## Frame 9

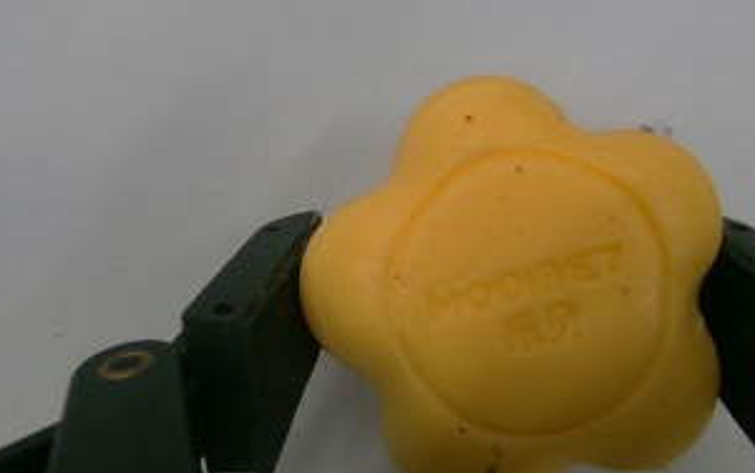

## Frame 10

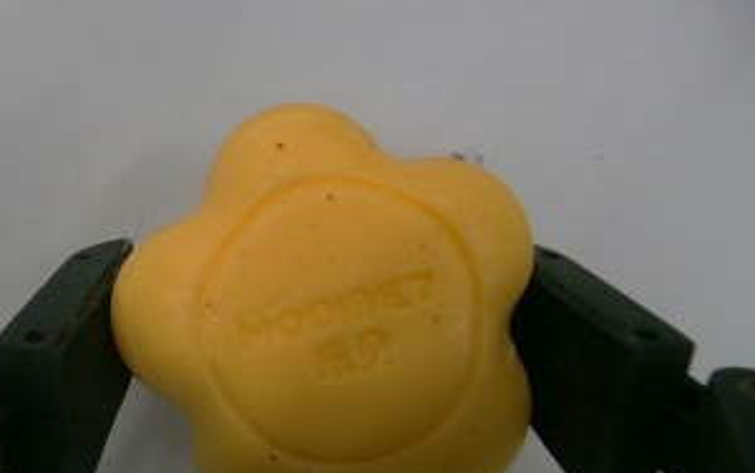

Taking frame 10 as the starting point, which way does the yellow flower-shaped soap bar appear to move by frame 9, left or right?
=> right
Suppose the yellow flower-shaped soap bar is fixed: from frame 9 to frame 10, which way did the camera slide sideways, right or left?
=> right
